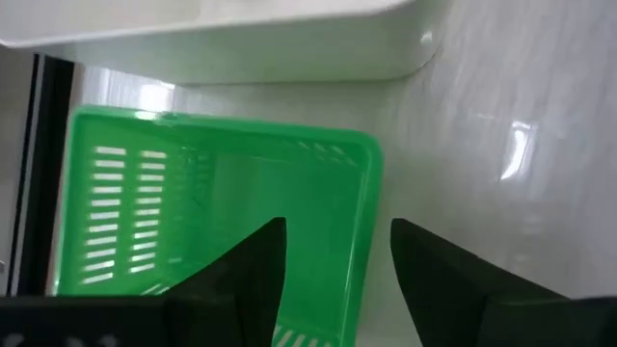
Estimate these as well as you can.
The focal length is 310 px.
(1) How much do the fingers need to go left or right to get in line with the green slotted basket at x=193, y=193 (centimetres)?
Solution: left by 8.5 centimetres
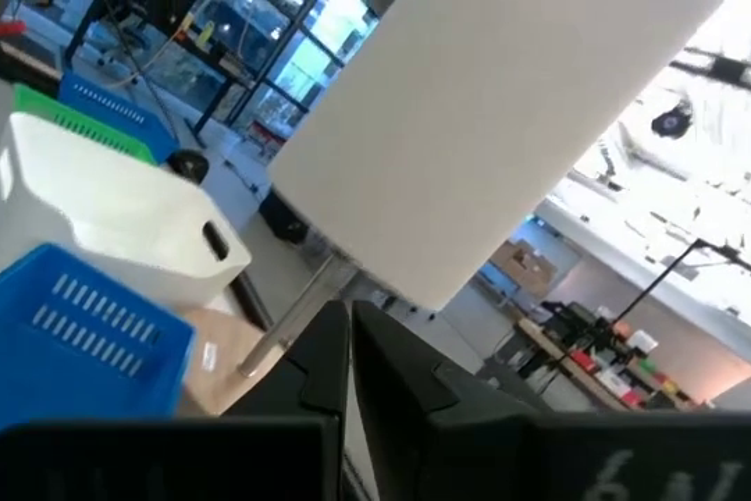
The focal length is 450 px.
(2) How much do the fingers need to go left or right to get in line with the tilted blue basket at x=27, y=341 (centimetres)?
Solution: left by 18.8 centimetres
